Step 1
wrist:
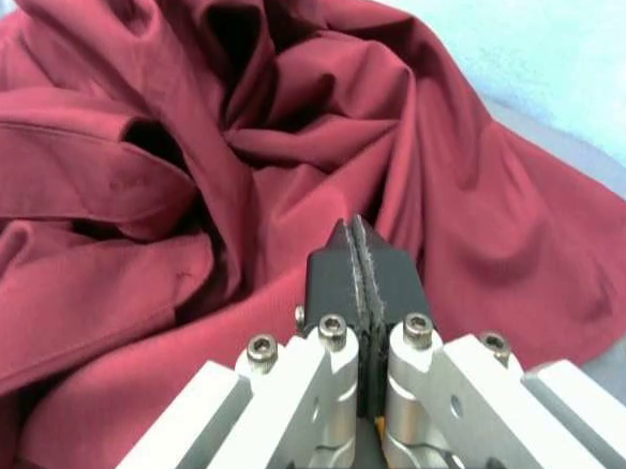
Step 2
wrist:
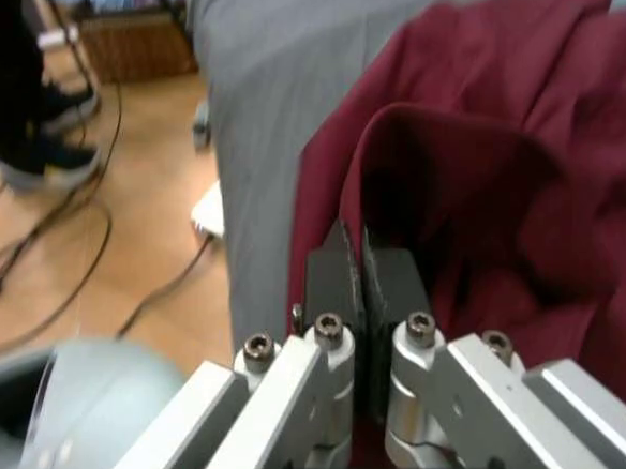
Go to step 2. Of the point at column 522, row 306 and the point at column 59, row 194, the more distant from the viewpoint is the point at column 59, row 194.
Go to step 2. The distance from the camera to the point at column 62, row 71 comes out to 1451 millimetres.
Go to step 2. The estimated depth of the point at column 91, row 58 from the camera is 1322 millimetres.
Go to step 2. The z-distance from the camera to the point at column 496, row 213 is 150 millimetres.
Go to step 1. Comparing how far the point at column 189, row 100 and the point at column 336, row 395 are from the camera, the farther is the point at column 189, row 100.
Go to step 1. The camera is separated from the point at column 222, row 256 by 173 millimetres.
